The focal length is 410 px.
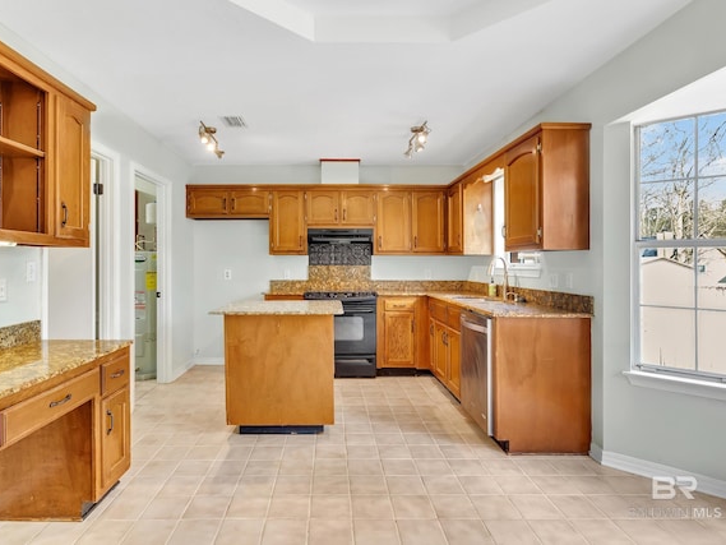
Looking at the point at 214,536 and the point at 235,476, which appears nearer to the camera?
the point at 214,536

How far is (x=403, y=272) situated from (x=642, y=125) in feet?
10.1

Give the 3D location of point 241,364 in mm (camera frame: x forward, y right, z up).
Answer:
(2917, -880, -665)

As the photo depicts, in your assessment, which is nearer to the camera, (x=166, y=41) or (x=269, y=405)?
(x=166, y=41)

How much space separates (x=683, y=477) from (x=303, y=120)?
11.6ft

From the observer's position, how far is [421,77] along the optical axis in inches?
107

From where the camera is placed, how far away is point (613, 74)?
99.5 inches

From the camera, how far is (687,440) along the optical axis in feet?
7.53

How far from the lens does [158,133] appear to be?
377 cm

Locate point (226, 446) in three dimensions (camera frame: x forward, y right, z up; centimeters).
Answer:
(279, -95, -120)

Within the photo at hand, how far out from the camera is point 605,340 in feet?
8.43

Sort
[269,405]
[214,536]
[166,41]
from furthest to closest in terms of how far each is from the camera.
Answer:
[269,405] > [166,41] > [214,536]

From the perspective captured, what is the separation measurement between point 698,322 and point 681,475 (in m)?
0.85

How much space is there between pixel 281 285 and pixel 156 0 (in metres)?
3.50

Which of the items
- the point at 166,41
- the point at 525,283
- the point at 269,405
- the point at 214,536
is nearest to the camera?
the point at 214,536

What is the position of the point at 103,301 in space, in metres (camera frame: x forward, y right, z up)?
(3.11, -2.03, -0.23)

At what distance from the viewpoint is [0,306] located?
202 cm

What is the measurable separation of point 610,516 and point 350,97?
298 cm

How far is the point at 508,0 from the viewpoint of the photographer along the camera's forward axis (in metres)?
2.08

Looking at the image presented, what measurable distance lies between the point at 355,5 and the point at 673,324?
99.6 inches

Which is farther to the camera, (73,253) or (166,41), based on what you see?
(73,253)

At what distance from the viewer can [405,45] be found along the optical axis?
2327 mm

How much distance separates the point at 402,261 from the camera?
17.1 feet
